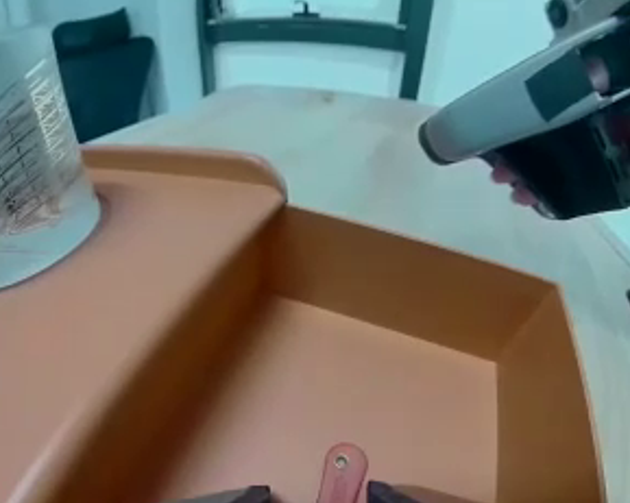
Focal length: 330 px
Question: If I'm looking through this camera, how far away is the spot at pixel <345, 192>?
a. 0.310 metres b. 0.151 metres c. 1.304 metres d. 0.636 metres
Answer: a. 0.310 metres

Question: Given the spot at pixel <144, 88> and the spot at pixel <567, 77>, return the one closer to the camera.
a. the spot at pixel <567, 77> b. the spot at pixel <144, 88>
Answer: a. the spot at pixel <567, 77>

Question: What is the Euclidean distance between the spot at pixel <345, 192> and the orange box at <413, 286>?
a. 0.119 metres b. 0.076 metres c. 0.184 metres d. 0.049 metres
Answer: c. 0.184 metres

